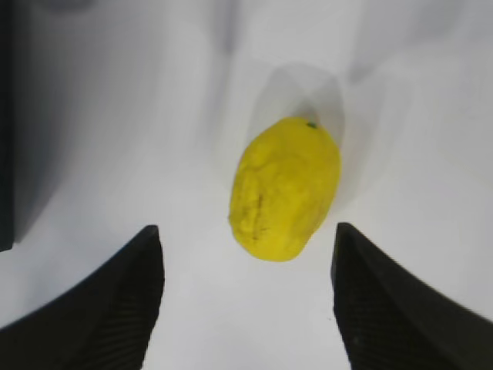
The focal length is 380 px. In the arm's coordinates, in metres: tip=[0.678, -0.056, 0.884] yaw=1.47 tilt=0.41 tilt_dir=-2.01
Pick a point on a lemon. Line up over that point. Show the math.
Lemon: at (285, 189)
Going straight down, the gripper lands at: (283, 200)
Error right in the image: about 0.001 m
Error up in the image: about 0.004 m
Image right, in the arm's axes = (cos(yaw), sin(yaw)) = (cos(1.47), sin(1.47)) = (0.101, 0.995)
Image up, in the arm's axes = (-sin(yaw), cos(yaw)) = (-0.995, 0.101)
Move = error right * image right + error up * image up = 0.001 * (0.101, 0.995) + 0.004 * (-0.995, 0.101) = (-0.004, 0.001) m
Target = tip + move = (0.678, -0.056) + (-0.004, 0.001) = (0.674, -0.055) m
Length of the move = sqrt((-0.004)^2 + 0.001^2) = 0.004 m
Already lined up (within 0.02 m)? 0.004 < 0.02, so yes
